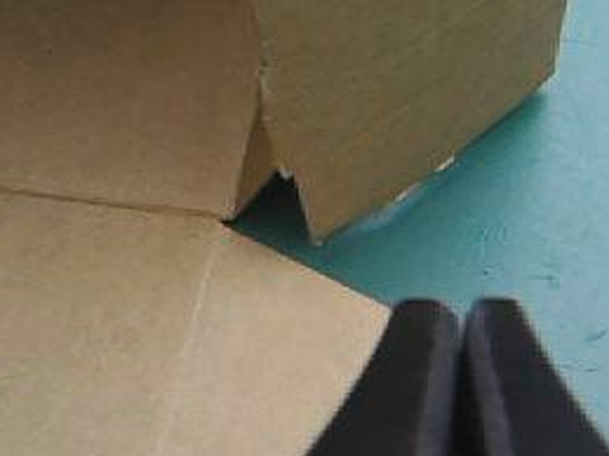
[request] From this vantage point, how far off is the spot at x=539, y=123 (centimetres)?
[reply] ~38.4 centimetres
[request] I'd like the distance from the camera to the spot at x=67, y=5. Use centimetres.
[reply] ~40.7 centimetres
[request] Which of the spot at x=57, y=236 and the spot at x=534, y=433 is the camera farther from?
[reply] the spot at x=57, y=236
